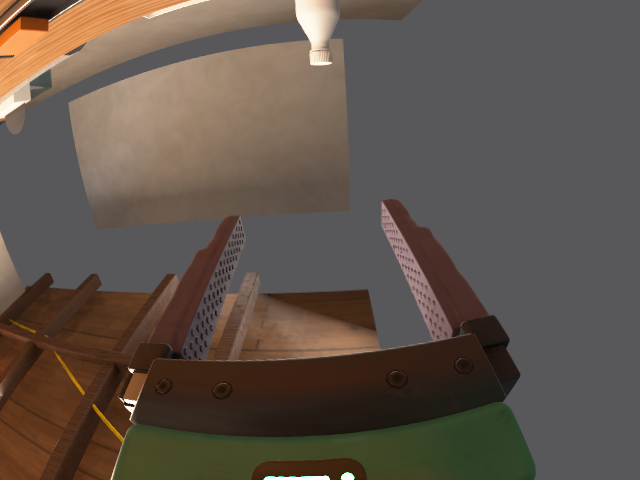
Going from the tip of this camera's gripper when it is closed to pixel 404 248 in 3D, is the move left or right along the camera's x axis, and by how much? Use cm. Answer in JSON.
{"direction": "right", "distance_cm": 4.2}

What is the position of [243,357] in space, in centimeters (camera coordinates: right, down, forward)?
(-59.1, 90.8, 208.4)

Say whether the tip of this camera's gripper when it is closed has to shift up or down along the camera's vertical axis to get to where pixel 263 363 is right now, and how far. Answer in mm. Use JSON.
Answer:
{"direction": "down", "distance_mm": 39}

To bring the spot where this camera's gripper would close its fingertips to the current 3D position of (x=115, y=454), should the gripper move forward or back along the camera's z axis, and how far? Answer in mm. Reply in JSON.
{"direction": "forward", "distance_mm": 1034}

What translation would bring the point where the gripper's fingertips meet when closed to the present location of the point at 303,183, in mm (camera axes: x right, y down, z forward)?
(-254, -876, 4364)

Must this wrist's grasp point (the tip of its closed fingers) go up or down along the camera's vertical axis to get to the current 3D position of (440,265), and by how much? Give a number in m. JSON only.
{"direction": "down", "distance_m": 0.021}

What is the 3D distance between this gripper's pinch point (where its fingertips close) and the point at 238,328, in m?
2.06

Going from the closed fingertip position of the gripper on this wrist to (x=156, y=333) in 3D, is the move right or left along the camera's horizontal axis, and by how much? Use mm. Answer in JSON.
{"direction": "left", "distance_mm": 50}

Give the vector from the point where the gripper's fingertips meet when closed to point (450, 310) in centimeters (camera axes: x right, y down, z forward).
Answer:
(4.5, 3.3, -8.5)

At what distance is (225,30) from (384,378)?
3610 mm

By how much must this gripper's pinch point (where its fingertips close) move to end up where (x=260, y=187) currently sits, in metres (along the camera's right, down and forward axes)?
(-0.947, -0.829, 4.397)

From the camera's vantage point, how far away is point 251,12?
6.980 ft

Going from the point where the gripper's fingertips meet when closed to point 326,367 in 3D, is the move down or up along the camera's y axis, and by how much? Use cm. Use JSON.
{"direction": "down", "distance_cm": 3.9}

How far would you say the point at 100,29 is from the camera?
350mm

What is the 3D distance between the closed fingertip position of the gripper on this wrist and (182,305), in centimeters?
9.2

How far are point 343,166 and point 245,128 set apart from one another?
1622 mm

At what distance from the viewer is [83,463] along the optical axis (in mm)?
1063

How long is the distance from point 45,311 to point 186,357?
4.29 m

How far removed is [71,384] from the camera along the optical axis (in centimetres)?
163.6

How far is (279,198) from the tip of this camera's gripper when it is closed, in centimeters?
457.2
